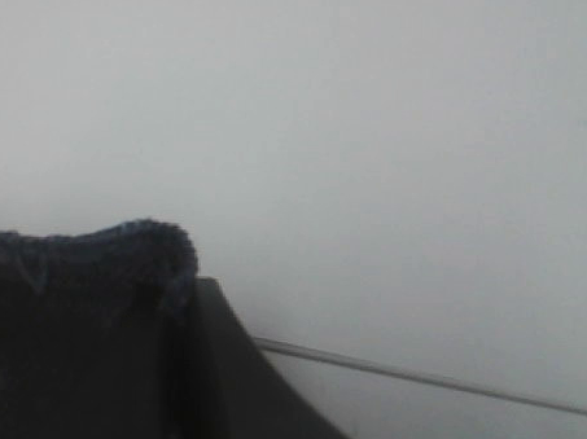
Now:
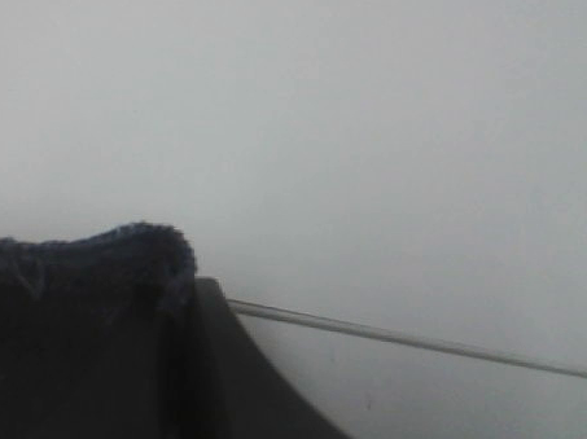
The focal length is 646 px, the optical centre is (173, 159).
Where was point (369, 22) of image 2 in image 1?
[359, 77]
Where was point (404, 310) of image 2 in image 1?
[383, 353]
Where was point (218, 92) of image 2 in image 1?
[218, 143]
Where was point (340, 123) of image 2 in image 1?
[329, 175]
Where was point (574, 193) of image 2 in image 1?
[541, 245]
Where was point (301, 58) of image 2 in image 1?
[294, 112]
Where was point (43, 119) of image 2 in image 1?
[57, 168]
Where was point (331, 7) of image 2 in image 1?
[323, 61]
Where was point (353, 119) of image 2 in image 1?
[341, 171]
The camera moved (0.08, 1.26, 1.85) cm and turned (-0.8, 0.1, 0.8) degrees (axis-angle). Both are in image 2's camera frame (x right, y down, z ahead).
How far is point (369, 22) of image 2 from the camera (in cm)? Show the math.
Match in image 1: (359, 77)
Lens distortion: small
Corrected for the turn = (359, 77) rotated by (0.8, -0.1, -0.8) degrees = (357, 65)
Disparity in y = 65 - 22 = 43 px
Pixels from centre = 65 - 159 = -94 px
Depth = (focal length · move down - pixels from centre · move ahead) / disparity = (646 · 1.26 - (-94) · 1.85) / 43 = (813.96 - (-173.9)) / 43 = 987.86 / 43 = 23.0 cm
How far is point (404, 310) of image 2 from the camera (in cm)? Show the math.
Match in image 1: (383, 353)
Lens distortion: small
Corrected for the turn = (383, 353) rotated by (0.8, -0.1, -0.8) degrees = (384, 340)
Disparity in y = 340 - 310 = 30 px
Pixels from centre = 340 - 159 = 181 px
Depth = (focal length · move down - pixels from centre · move ahead) / disparity = (646 · 1.26 - 181 · 1.85) / 30 = (813.96 - 334.85) / 30 = 479.11 / 30 = 16.0 cm
